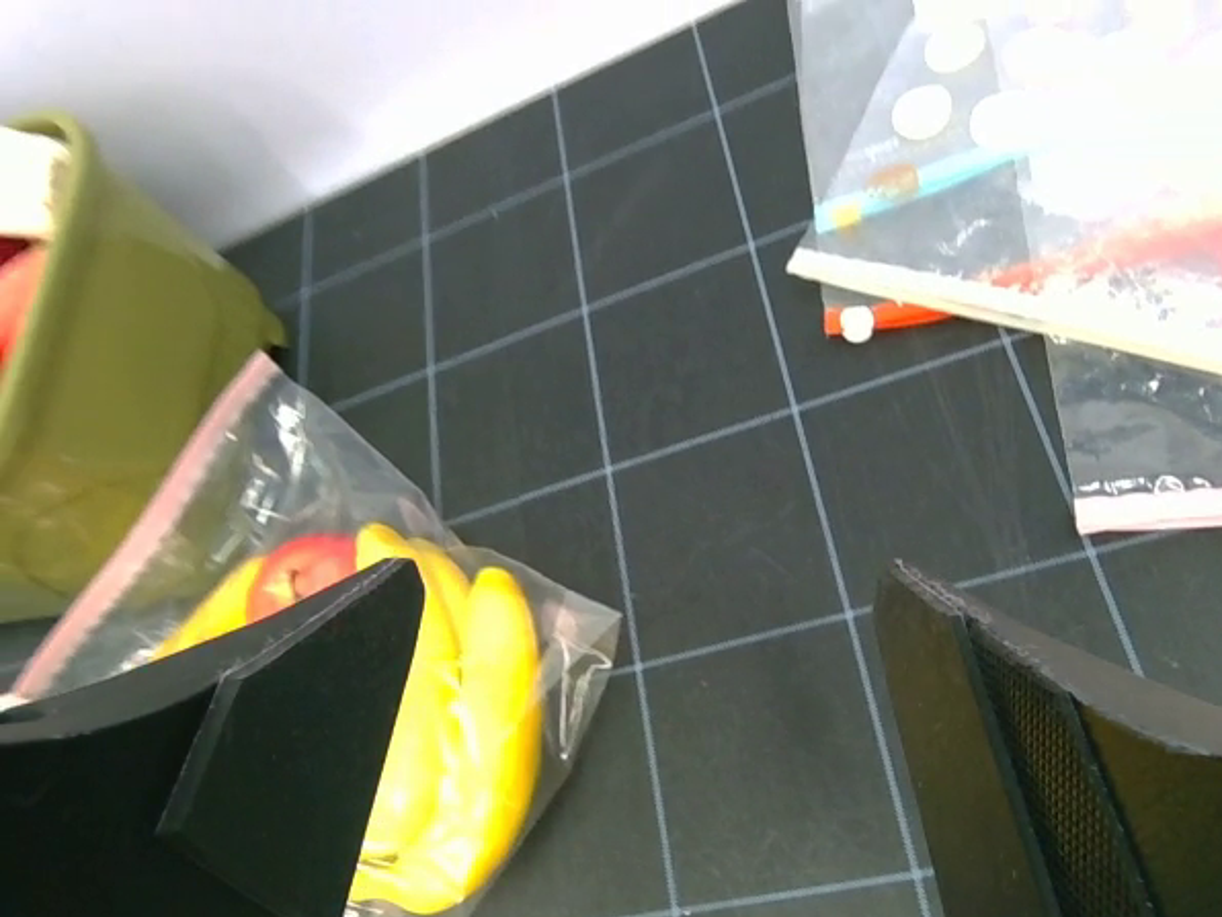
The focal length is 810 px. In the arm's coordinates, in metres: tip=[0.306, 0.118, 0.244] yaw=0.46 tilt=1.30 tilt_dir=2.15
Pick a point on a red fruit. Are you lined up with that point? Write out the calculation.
Red fruit: pixel (308, 565)
Spot straight below the gripper: (860, 728)
Error right in the image ≈ -0.248 m
Error up in the image ≈ 0.078 m
Image right, in the arm's axes = (cos(yaw), sin(yaw)) = (cos(0.46), sin(0.46)) = (0.896, 0.444)
Image up, in the arm's axes = (-sin(yaw), cos(yaw)) = (-0.444, 0.896)
Move = error right × image right + error up × image up = -0.248 × (0.896, 0.444) + 0.078 × (-0.444, 0.896) = (-0.257, -0.040) m
New position = tip + move = (0.306, 0.118) + (-0.257, -0.040) = (0.049, 0.078) m
Distance to move = √((-0.257)² + (-0.040)²) = 0.260 m
Lined up (within 0.02 m)? 0.260 ≥ 0.02, so no
